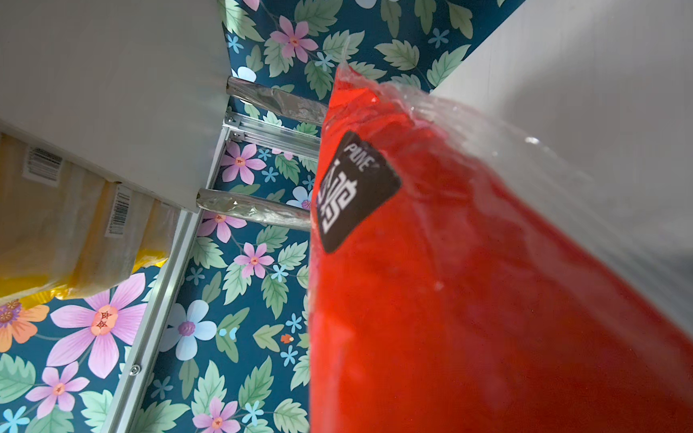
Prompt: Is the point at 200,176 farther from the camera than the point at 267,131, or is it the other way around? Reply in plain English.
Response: the point at 267,131

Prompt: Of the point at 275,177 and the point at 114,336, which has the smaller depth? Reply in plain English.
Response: The nearer one is the point at 114,336.

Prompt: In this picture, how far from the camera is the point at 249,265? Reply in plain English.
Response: Depth: 530 millimetres.

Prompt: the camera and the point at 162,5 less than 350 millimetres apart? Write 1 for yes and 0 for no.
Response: 1

